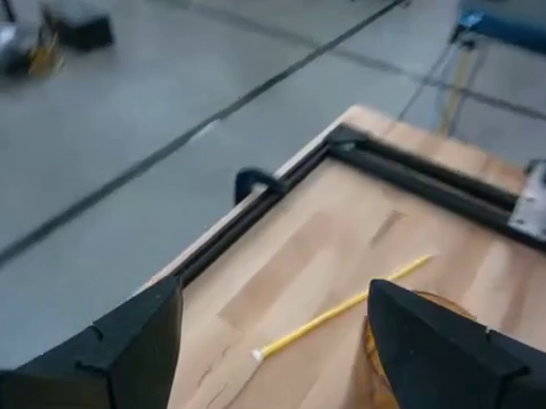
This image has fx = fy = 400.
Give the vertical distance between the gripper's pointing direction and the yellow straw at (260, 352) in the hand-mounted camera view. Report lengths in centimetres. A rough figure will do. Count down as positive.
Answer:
22
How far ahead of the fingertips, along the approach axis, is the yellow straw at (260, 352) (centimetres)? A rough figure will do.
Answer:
26
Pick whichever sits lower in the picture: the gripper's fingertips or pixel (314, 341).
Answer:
pixel (314, 341)
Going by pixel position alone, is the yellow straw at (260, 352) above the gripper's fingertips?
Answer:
no
